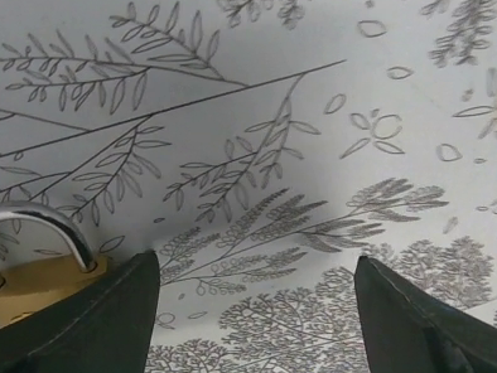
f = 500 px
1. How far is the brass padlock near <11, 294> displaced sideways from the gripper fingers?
Left: 67 mm
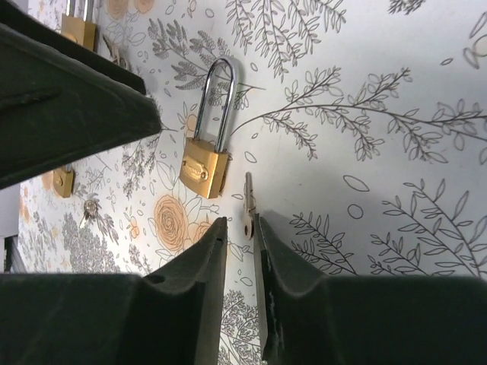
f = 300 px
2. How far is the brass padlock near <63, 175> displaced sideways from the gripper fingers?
Left: 190 mm
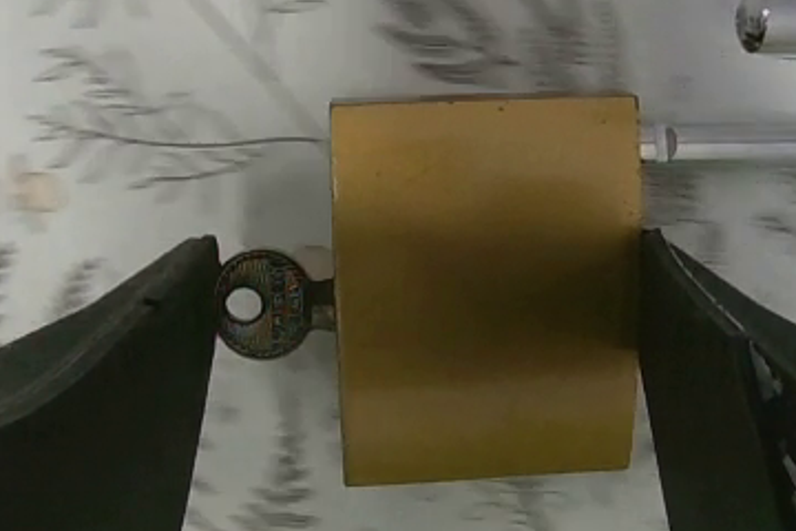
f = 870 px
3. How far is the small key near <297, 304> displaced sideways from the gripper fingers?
Left: 22 mm
